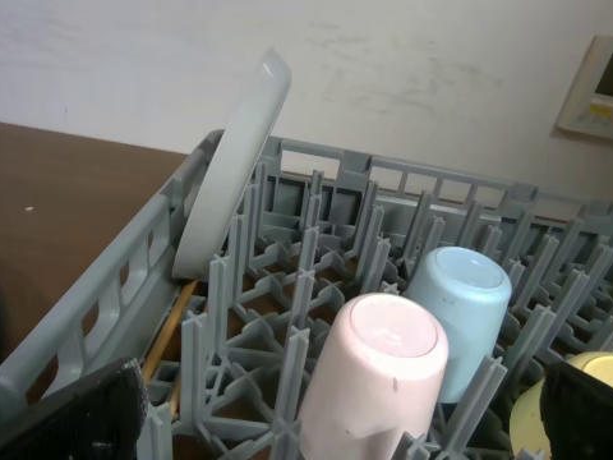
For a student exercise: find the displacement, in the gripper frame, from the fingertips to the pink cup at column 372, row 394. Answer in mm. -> Estimate: 14 mm to the right, 74 mm down and 66 mm forward.
